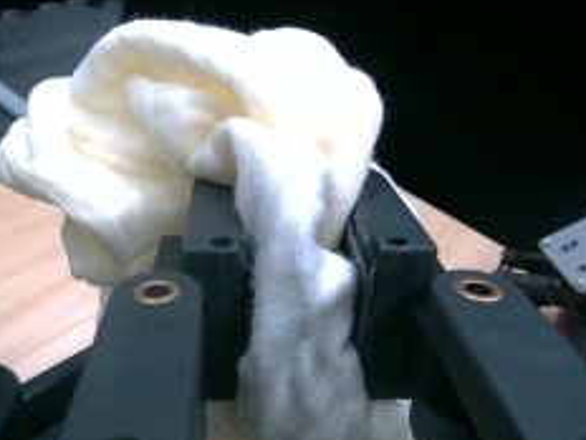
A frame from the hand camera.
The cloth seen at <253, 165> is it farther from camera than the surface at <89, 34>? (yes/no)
no
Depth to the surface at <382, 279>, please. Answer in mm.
83
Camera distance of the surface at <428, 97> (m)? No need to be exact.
1.02
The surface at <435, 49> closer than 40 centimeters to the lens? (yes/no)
no
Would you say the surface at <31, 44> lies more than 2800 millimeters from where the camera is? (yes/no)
no
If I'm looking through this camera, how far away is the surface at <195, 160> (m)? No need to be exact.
0.10
